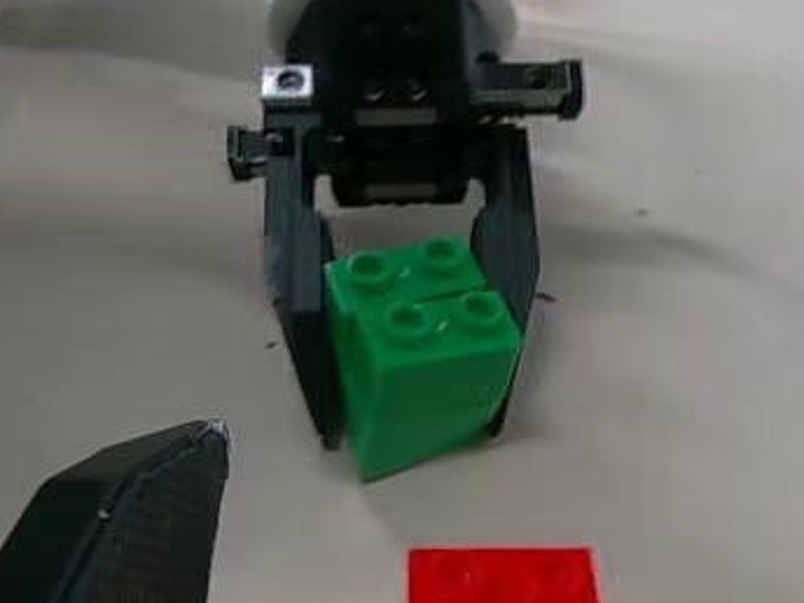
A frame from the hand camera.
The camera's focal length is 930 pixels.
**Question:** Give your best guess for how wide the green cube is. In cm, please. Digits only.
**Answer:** 3.8

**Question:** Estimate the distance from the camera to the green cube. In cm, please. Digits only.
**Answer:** 18.1

